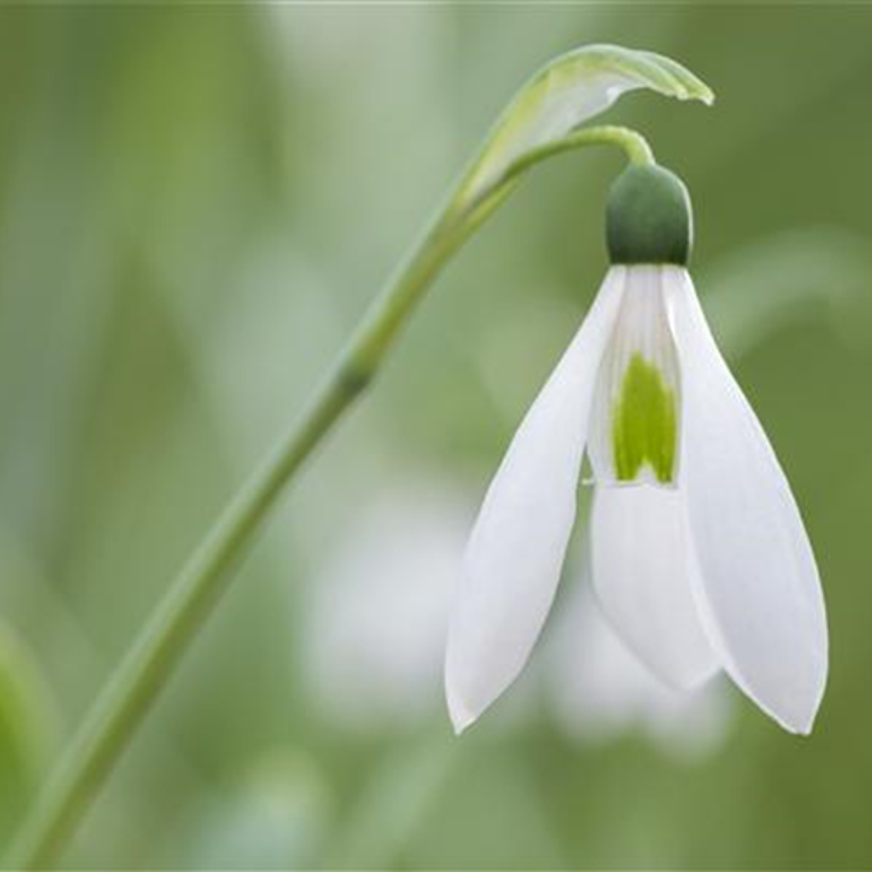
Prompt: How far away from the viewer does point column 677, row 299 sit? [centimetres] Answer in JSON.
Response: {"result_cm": 18.1}

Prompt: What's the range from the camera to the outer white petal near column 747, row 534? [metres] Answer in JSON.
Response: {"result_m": 0.174}

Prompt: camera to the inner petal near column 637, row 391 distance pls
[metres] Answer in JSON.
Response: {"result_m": 0.184}

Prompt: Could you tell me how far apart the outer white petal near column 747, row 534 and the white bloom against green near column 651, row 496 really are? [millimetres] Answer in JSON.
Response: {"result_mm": 16}

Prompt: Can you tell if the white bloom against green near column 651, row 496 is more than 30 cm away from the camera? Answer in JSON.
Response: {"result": false}

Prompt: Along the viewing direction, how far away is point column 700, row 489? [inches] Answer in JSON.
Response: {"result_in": 6.9}

